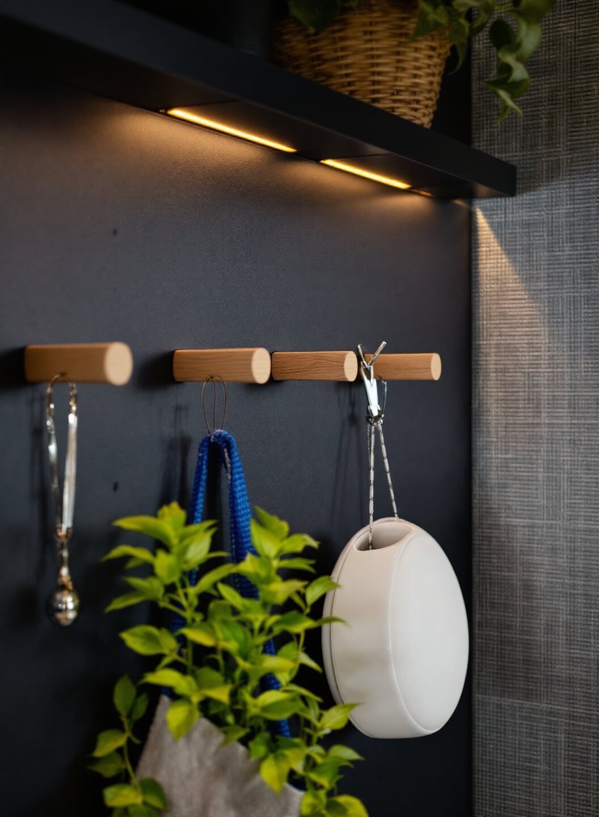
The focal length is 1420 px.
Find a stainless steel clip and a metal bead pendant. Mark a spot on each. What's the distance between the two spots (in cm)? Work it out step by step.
Stainless steel clip: at (372, 386), depth ≈ 118.3 cm
Metal bead pendant: at (64, 590), depth ≈ 89.5 cm
Gap across the image ≈ 24.9 cm
Depth gap = 118.3 − 89.5 = 28.8 cm
Straight-line distance = √(gap across the image² + depth gap²) = √(24.9² + 28.8²) = 38.1 cm
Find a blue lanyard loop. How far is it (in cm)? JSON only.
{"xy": [236, 527], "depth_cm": 100.3}
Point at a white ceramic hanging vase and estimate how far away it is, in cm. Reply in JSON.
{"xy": [396, 631], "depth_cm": 110.5}
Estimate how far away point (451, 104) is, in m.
1.380
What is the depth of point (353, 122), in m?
1.031
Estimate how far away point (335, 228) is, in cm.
119.5
